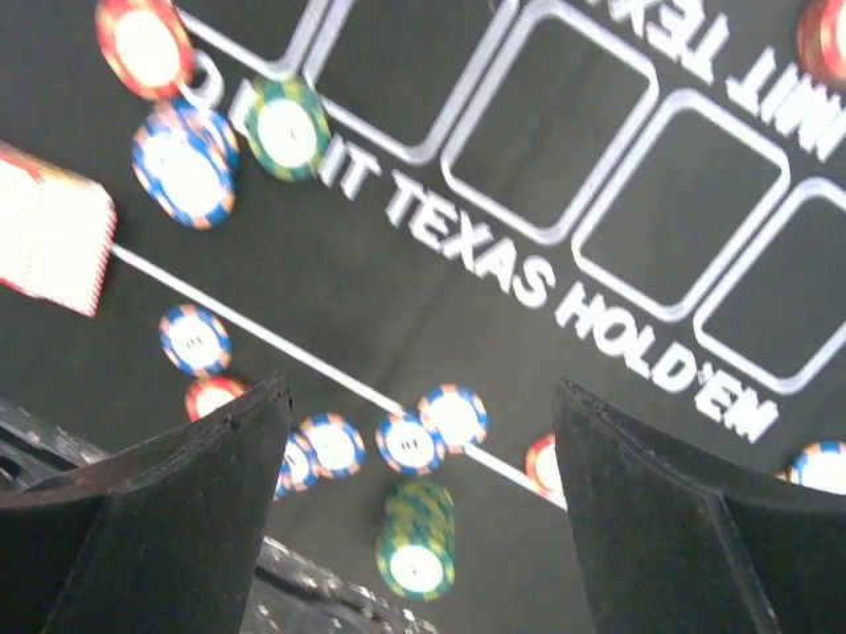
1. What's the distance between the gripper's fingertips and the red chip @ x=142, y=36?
about 0.219 metres
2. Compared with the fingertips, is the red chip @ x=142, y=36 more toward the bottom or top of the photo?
top
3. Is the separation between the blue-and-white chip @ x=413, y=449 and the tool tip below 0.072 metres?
no
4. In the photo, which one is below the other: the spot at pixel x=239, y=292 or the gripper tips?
the gripper tips
